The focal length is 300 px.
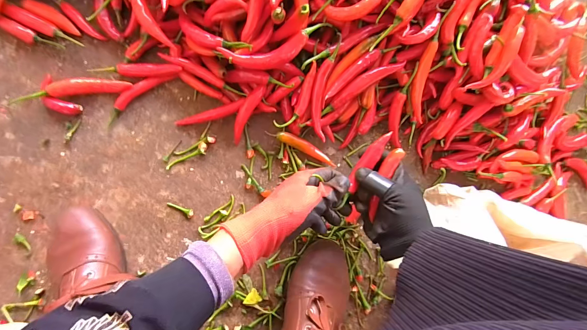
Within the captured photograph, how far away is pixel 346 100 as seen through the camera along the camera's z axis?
425mm

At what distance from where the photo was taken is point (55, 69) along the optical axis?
42.0 centimetres

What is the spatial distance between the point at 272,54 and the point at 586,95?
56.4 centimetres

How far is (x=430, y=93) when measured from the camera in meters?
0.451

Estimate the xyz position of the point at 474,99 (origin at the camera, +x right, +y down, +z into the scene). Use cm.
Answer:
(25.8, -9.3, 42.5)

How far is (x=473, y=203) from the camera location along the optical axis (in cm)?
40.1

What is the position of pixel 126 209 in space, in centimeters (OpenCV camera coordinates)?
(-23.6, 6.2, 42.2)

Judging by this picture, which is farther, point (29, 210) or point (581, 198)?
point (581, 198)

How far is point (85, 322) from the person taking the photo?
0.210 m

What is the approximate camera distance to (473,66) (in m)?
0.405

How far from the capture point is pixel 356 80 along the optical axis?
1.360 ft

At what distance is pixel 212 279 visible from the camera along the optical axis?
0.263m

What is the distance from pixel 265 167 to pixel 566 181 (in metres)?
0.504

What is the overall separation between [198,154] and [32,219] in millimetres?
234

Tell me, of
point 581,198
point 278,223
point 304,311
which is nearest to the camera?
point 278,223

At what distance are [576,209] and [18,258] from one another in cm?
86.4

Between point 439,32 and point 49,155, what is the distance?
1.846 ft

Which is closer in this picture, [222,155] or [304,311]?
[304,311]

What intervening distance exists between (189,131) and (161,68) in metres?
0.094

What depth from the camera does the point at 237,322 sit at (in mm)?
435

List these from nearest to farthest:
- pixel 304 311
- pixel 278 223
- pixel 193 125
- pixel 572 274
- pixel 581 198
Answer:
pixel 572 274 → pixel 278 223 → pixel 304 311 → pixel 193 125 → pixel 581 198

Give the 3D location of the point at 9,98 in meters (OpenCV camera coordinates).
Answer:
(-0.389, -0.091, 0.408)

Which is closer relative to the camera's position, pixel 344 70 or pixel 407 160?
pixel 344 70
